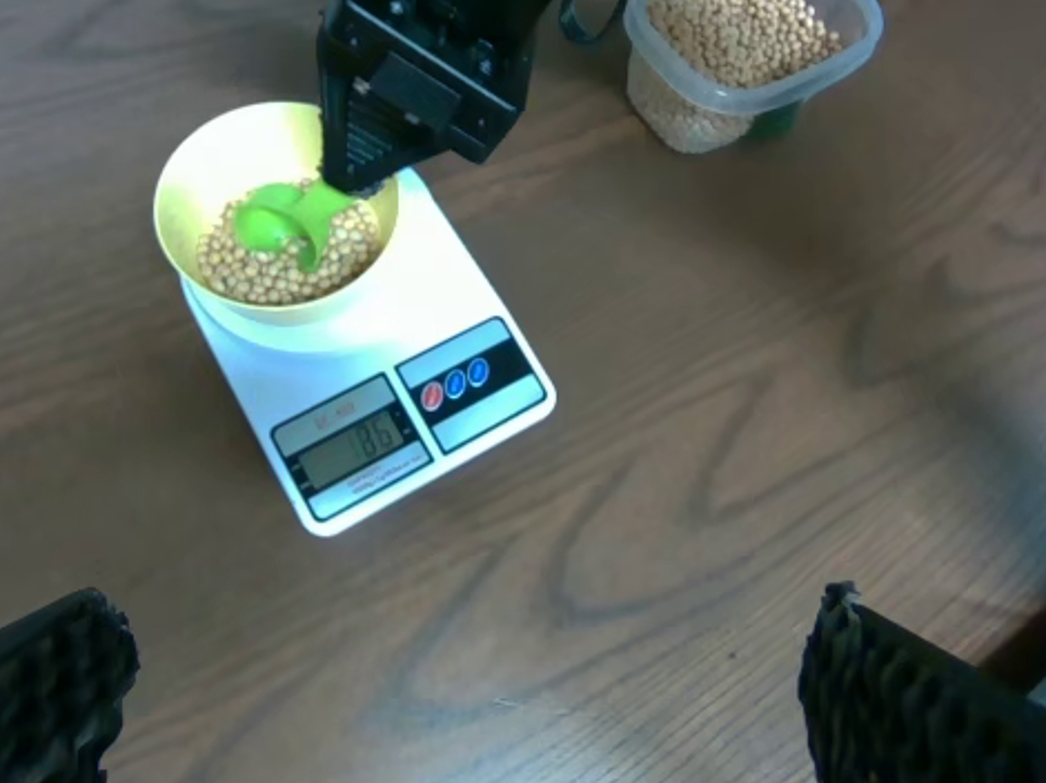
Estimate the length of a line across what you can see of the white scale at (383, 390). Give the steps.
Actual size ≈ 14.8 cm
Edges: (248, 416), (488, 284)
Apparent size = √((488 − 248)² + (416 − 284)²) = 274 px
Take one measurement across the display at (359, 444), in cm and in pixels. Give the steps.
Actual size ≈ 5.2 cm
Edges: (305, 474), (395, 425)
Apparent size = √((395 − 305)² + (474 − 425)²) = 102 px
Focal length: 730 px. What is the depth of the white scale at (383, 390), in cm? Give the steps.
Depth = focal length × actual size / apparent size = 730 × 14.8 / 274 = 39.4 cm
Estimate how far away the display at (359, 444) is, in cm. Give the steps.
Depth = focal length × actual size / apparent size = 730 × 5.2 / 102 = 37.2 cm
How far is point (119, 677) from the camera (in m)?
0.094
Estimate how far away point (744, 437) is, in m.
0.414
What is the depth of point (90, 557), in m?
0.355
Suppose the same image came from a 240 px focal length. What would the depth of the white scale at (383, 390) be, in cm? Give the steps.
Depth = focal length × actual size / apparent size = 240 × 14.8 / 274 = 13.0 cm
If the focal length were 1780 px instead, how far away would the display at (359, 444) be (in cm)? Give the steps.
Depth = focal length × actual size / apparent size = 1780 × 5.2 / 102 = 90.7 cm
